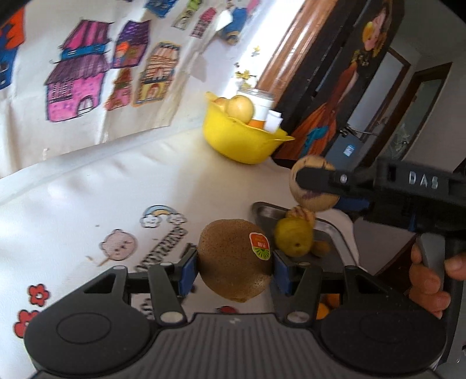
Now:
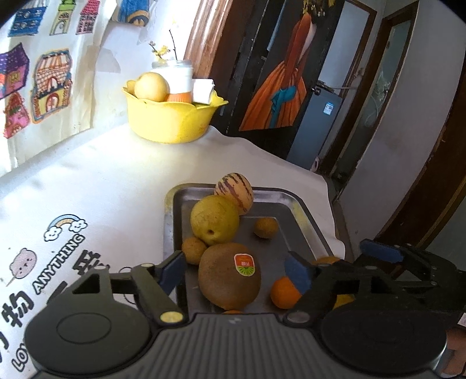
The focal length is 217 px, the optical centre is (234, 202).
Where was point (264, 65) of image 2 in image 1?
[310, 104]
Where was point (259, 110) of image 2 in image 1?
[295, 142]
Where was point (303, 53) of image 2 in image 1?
[342, 97]
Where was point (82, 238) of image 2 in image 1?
[184, 232]
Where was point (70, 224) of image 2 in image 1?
[168, 215]
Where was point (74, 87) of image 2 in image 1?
[173, 84]
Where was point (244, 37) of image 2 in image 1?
[302, 76]
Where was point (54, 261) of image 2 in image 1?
[159, 249]
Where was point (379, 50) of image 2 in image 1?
[405, 102]
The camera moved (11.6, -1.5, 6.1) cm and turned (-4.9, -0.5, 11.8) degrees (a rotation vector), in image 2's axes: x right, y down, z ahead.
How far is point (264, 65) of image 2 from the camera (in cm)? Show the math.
Match in image 1: (310, 104)
Lens distortion: too large to triangulate
Estimated depth ≈ 69.8 cm
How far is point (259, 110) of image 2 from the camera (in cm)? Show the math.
Match in image 1: (295, 142)
Lens distortion: too large to triangulate
Estimated depth ≈ 87.3 cm
